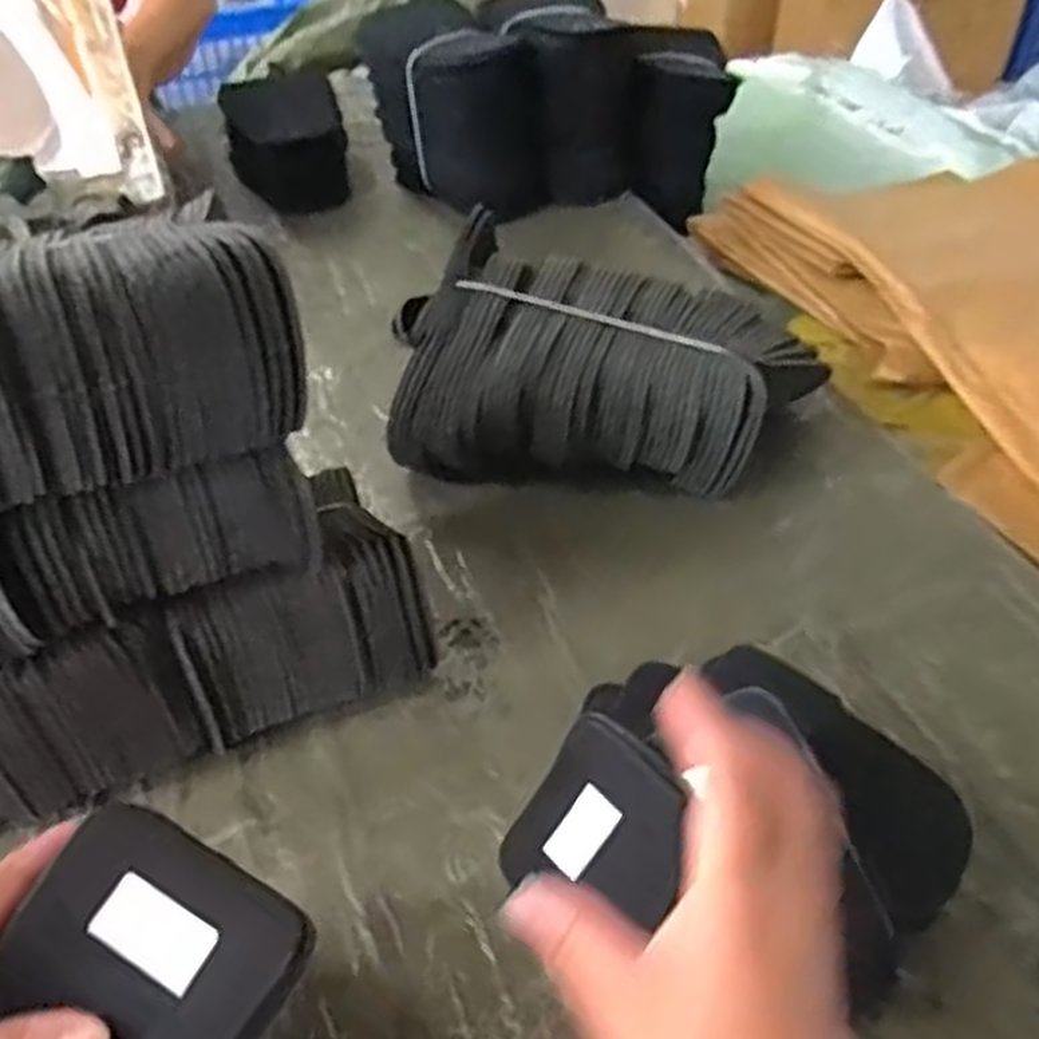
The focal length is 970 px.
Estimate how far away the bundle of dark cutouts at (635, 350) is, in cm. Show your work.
Edge pixels: (394, 319), (753, 446)
Actual span ~ 25.1 cm
Span in the image = sqrt((753 - 394)**2 + (446 - 319)**2) = 381 px
Depth = focal length * actual span / span in the image = 970 * 25.1 / 381 = 63.9 cm
